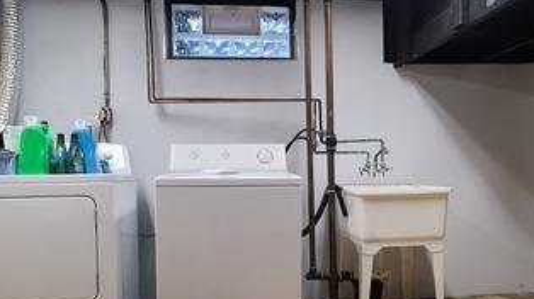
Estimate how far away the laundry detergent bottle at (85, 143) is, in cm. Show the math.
Opposite edges: (82, 119), (89, 173)
Physical span: about 28.0 cm
Apparent span = sqrt((89 - 82)^2 + (173 - 119)^2) = 54 px
Focal length: about 390 px
Depth = focal length * physical span / apparent span = 390 * 28.0 / 54 = 202.2 cm
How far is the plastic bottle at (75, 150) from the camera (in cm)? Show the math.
Opposite edges: (74, 132), (74, 173)
Physical span: about 21.3 cm
Apparent span = 173 - 132 = 41 px
Depth = focal length * physical span / apparent span = 390 * 21.3 / 41 = 202.6 cm
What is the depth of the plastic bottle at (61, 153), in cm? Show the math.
Opposite edges: (60, 132), (60, 173)
Physical span: about 20.7 cm
Apparent span = 173 - 132 = 41 px
Depth = focal length * physical span / apparent span = 390 * 20.7 / 41 = 196.9 cm
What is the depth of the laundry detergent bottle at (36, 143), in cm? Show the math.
Opposite edges: (35, 119), (34, 175)
Physical span: about 26.5 cm
Apparent span = sqrt((35 - 34)^2 + (175 - 119)^2) = 56 px
Depth = focal length * physical span / apparent span = 390 * 26.5 / 56 = 184.6 cm
